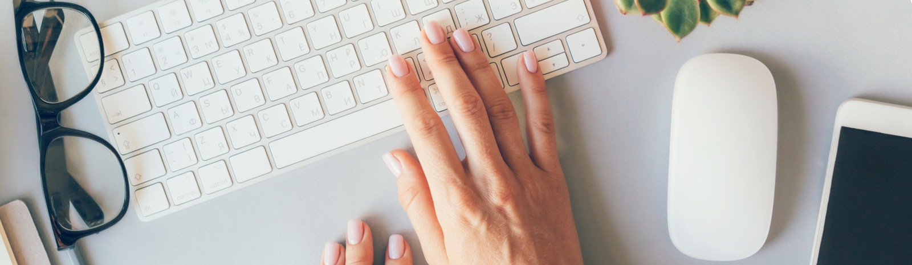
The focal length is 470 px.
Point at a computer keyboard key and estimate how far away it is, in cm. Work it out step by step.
Location: (141, 133)
Opposite edges: (113, 143), (167, 124)
Span in the image = √((167 - 113)² + (143 - 124)²) = 57 px
Actual span ≈ 3.2 cm
Distance = focal length × actual span / span in the image = 470 × 3.2 / 57 = 26.4 cm
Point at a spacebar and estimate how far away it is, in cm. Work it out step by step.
Location: (336, 134)
Opposite edges: (273, 156), (398, 111)
Span in the image = √((398 - 273)² + (156 - 111)²) = 133 px
Actual span ≈ 7.4 cm
Distance = focal length × actual span / span in the image = 470 × 7.4 / 133 = 26.2 cm
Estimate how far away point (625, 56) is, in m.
0.267
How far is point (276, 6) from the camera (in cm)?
25.4
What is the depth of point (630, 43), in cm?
26.7
